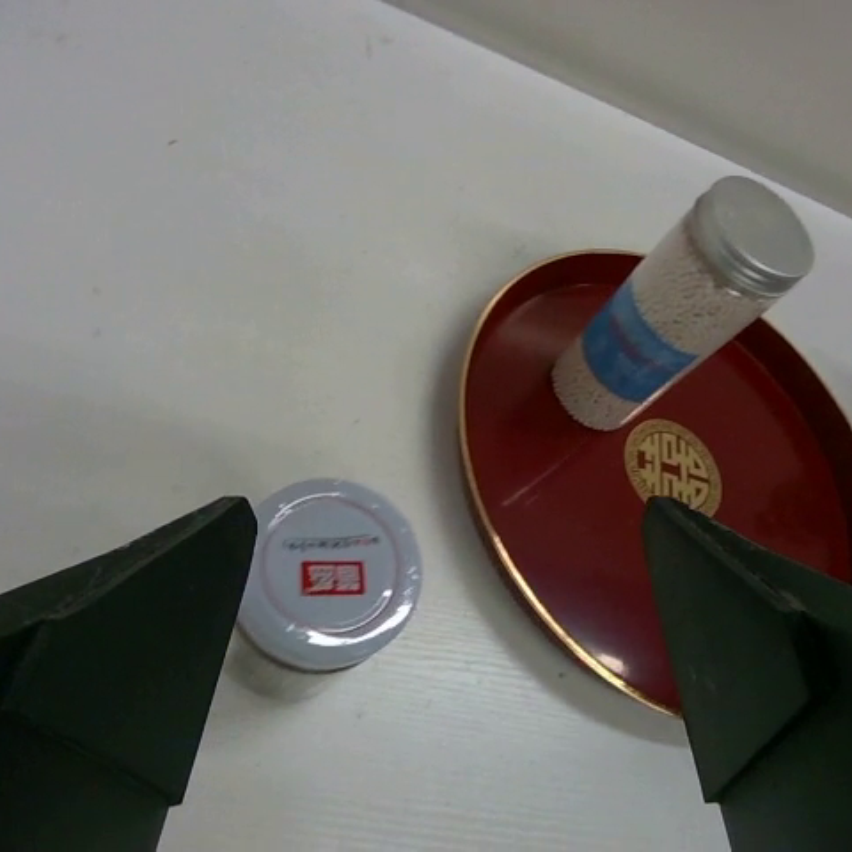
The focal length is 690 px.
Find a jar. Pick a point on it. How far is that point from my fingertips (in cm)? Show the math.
Where the fingertips would meet: pixel (445, 513), depth ≈ 14.9 cm
Jar: pixel (739, 249), depth ≈ 29.1 cm
Ahead = object depth − fingertip depth = 29.1 − 14.9 = 14.2 cm
Right of the fingertips ≈ 11.9 cm
Down from the fingertips ≈ -9.5 cm
Straight-line distance = √(ahead² + right² + down²) = √(14.2² + 11.9² + (-9.5)²) = 20.8 cm
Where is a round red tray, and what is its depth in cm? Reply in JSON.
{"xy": [748, 439], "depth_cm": 46.4}
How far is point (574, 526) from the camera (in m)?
0.38
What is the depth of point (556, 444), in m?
0.40
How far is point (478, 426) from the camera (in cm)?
38.1
